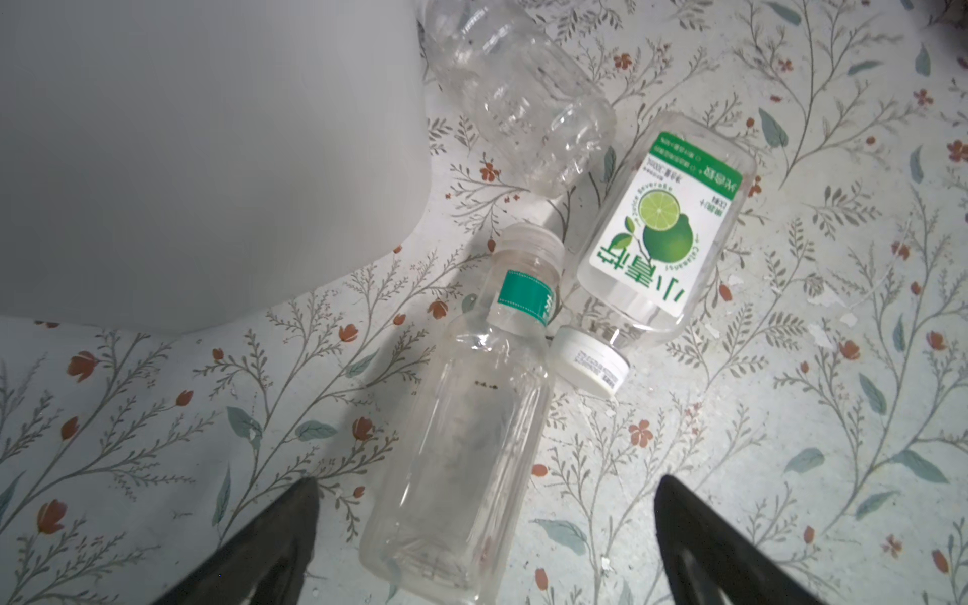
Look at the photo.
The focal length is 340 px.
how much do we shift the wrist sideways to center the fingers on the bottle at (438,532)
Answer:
1.6 cm left.
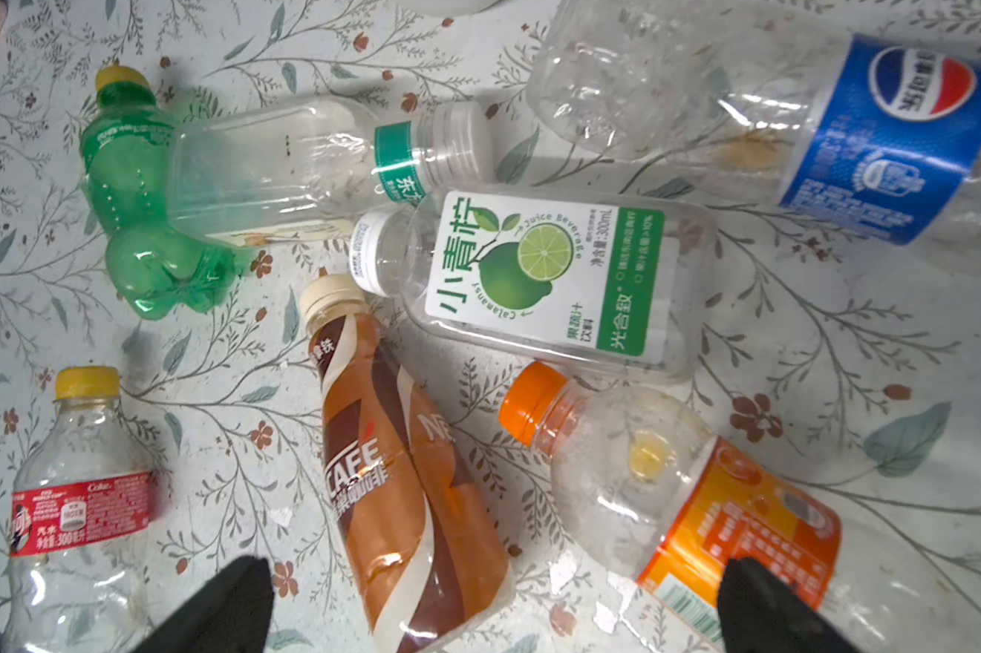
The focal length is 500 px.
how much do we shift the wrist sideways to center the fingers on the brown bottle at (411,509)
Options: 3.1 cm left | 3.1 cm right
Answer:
3.1 cm left
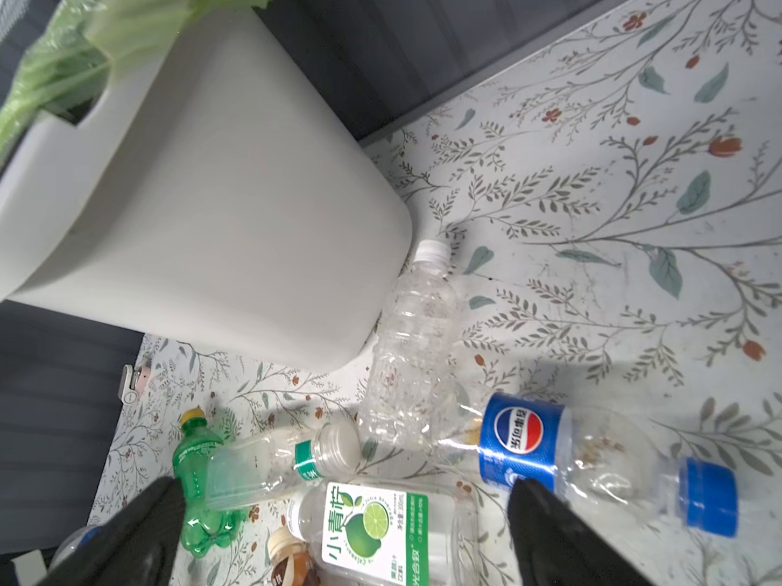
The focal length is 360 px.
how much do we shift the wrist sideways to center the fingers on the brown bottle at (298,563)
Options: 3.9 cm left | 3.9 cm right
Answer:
3.9 cm left
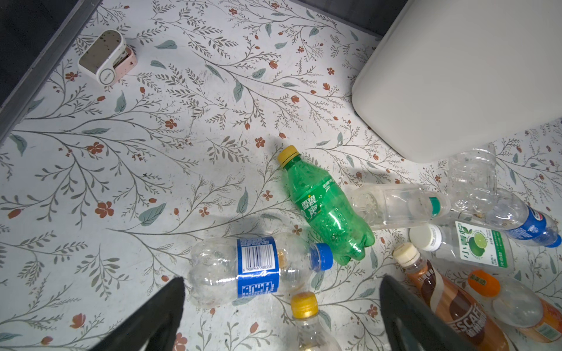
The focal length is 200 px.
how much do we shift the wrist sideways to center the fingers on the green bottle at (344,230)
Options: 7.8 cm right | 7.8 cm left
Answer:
7.8 cm right
